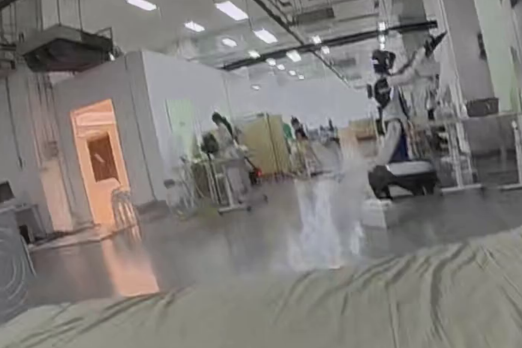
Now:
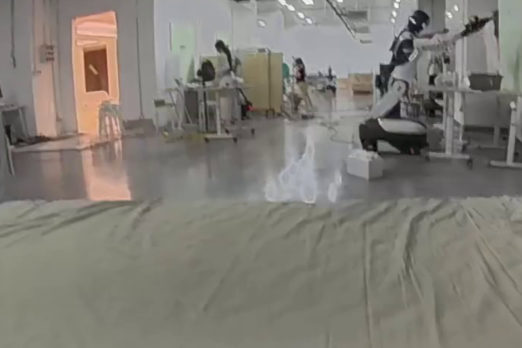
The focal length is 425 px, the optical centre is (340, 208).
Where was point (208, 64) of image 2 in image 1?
[209, 138]
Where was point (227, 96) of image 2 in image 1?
[234, 166]
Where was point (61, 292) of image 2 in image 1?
out of view
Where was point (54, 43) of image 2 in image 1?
[56, 138]
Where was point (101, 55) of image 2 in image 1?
[105, 143]
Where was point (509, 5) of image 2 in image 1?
[491, 25]
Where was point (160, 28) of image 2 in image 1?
[157, 109]
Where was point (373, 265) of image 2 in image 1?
[402, 327]
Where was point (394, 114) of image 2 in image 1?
[400, 156]
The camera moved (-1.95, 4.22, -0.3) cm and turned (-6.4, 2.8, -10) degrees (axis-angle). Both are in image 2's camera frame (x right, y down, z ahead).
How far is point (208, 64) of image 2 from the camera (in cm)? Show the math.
In image 1: (209, 138)
Lens distortion: too large to triangulate
Depth ≈ 614.2 cm
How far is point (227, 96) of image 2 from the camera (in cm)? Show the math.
In image 1: (234, 166)
Lens distortion: small
Without the rotation = (234, 166) rotated by (6.4, -2.8, 10) degrees = (223, 96)
Parallax in x = 223 − 227 = -4 px, too small to triangulate
Depth ≈ 645.5 cm
